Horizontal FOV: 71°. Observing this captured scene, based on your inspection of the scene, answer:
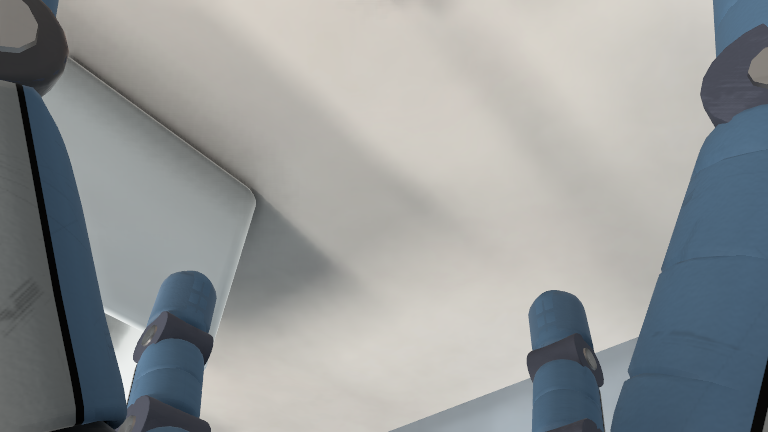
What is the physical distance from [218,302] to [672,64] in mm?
300

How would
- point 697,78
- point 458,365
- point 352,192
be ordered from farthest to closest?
point 458,365 → point 352,192 → point 697,78

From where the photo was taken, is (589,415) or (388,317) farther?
(388,317)

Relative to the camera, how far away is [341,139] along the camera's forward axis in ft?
1.17

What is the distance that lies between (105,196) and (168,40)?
0.321 ft

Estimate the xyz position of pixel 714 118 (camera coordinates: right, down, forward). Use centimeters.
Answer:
(3.8, -1.1, 6.2)

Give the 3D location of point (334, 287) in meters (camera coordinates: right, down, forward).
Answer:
(-0.043, 0.062, 0.464)

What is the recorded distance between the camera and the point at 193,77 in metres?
0.33

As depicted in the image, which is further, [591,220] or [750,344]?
[591,220]

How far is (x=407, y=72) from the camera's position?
32.2 cm

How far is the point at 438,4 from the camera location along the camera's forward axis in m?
0.29

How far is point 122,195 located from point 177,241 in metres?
0.04

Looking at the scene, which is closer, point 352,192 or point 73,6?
point 73,6

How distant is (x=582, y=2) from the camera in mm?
291

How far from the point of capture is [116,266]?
10.83 inches

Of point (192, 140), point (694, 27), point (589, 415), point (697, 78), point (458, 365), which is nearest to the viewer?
point (589, 415)

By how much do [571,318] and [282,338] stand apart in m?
0.40

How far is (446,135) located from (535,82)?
0.06 meters

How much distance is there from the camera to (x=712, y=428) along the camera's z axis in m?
0.04

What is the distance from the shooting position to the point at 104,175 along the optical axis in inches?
11.67

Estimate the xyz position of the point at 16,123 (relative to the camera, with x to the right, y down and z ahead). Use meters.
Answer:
(-0.037, -0.009, 0.053)

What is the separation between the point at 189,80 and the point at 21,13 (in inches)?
11.33

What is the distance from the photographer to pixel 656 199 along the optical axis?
15.14 inches
